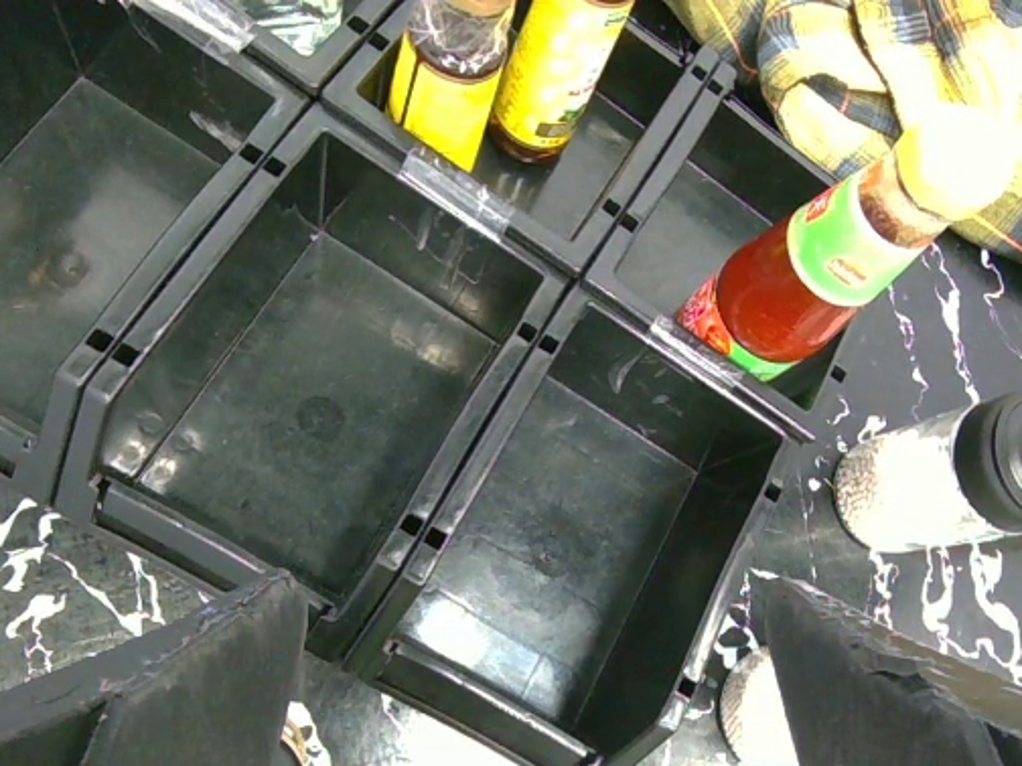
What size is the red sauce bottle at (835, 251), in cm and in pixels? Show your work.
Actual span ≈ 12.6 cm
Endpoints: (718, 352), (993, 115)
Span in the image = √((993 - 718)² + (352 - 115)²) = 363 px
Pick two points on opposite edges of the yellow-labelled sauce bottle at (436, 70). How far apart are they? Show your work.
Actual span ≈ 3.8 cm
Endpoints: (399, 59), (498, 88)
Span in the image = √((498 - 399)² + (88 - 59)²) = 103 px
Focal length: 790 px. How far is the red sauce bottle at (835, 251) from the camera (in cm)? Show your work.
Distance = focal length · actual span / span in the image = 790 · 12.6 / 363 = 27.4 cm
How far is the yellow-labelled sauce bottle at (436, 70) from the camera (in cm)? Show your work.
Distance = focal length · actual span / span in the image = 790 · 3.8 / 103 = 29.1 cm
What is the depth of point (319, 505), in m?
0.349
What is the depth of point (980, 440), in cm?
33.8
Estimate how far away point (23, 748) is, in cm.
6.8
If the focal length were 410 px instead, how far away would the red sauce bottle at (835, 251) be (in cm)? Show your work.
Distance = focal length · actual span / span in the image = 410 · 12.6 / 363 = 14.2 cm
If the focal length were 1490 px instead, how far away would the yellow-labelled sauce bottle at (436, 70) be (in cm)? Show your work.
Distance = focal length · actual span / span in the image = 1490 · 3.8 / 103 = 55.0 cm
